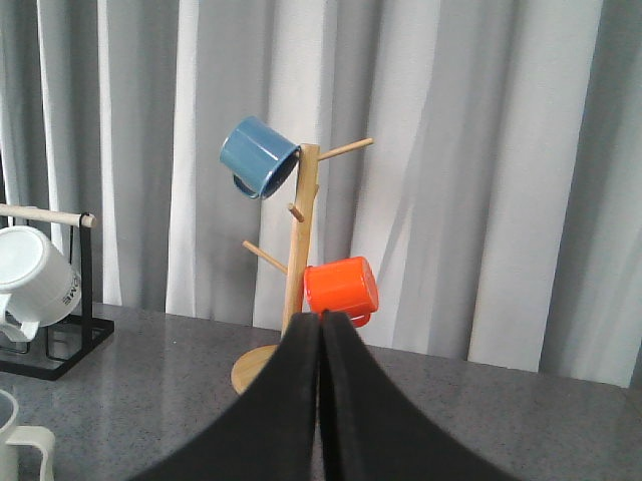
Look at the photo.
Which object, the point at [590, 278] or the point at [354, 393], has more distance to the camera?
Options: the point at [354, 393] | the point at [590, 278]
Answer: the point at [590, 278]
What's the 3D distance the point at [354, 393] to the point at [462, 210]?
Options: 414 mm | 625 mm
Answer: 625 mm
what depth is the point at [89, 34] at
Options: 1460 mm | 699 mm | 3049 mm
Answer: 699 mm
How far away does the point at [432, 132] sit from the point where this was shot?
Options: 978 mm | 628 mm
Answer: 628 mm
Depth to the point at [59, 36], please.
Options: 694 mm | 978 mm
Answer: 694 mm
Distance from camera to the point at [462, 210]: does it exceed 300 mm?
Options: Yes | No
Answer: Yes
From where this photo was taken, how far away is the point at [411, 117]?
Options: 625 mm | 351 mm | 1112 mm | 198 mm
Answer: 625 mm
